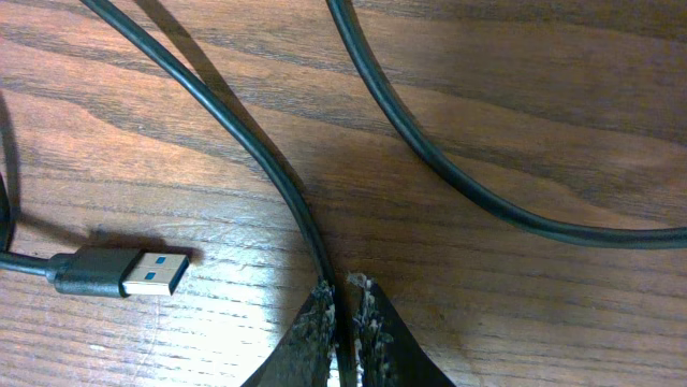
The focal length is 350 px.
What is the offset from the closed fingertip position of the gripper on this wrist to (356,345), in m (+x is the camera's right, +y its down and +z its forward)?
(0.005, 0.008, 0.001)

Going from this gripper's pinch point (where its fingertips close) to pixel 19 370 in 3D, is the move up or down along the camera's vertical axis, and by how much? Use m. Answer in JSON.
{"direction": "down", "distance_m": 0.020}

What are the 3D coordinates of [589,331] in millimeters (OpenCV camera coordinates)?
(67, 38, 93)

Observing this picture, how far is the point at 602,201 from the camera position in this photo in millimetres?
91

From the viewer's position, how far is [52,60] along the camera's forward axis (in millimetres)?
100

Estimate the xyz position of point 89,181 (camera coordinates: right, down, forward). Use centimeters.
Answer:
(-7.4, -0.3, 10.1)

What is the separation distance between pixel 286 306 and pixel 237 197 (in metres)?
0.034

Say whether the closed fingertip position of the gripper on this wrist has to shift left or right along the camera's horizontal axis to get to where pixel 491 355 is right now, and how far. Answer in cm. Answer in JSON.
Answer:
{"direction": "right", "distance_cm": 4.2}

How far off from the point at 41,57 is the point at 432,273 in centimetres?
12.8

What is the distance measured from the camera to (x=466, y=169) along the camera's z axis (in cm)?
9.3

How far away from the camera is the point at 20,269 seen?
9.6 centimetres

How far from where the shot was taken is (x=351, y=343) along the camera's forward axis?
0.096 m

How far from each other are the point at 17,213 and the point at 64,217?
1.5 cm

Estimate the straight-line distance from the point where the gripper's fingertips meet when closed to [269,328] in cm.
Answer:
2.1

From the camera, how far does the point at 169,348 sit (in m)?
0.102

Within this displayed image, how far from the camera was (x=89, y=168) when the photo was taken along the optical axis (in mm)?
101

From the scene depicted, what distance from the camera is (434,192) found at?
9.4cm

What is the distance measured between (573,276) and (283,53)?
9.8 centimetres

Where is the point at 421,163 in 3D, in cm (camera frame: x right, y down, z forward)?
(2.2, -0.7, 9.4)

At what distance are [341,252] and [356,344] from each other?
0.085 ft

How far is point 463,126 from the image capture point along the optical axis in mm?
92

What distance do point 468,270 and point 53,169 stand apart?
0.123m
